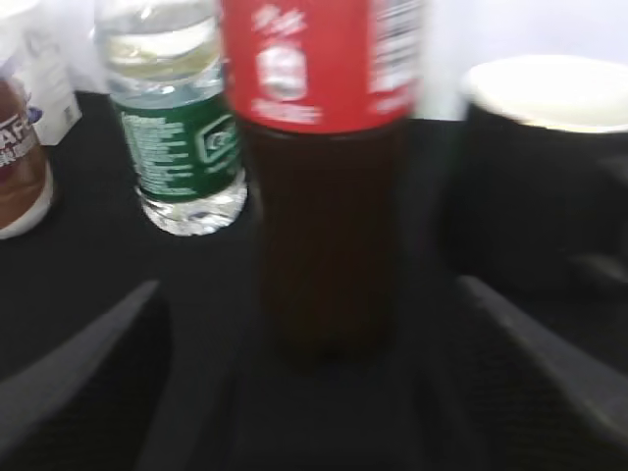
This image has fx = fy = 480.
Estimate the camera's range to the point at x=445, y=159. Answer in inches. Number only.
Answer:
14
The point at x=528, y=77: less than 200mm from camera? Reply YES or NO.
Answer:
NO
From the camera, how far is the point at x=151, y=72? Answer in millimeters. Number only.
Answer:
224
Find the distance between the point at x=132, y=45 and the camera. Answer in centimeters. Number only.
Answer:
22
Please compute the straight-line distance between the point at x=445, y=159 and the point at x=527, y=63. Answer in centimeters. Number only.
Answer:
10
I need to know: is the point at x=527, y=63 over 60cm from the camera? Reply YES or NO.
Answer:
NO
